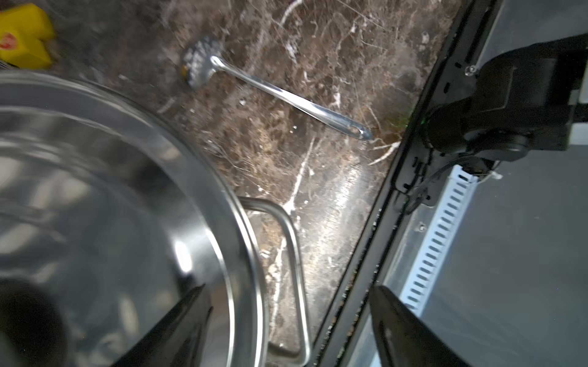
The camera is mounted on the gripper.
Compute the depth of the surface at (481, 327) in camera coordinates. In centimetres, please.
31.8 cm.
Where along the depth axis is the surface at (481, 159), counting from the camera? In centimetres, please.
30.3 cm.
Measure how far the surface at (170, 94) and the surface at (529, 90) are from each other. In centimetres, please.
37.0 cm.
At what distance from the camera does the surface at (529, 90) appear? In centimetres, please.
16.5 cm.
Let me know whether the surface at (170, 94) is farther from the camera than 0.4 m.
No.
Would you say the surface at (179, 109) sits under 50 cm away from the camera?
Yes.
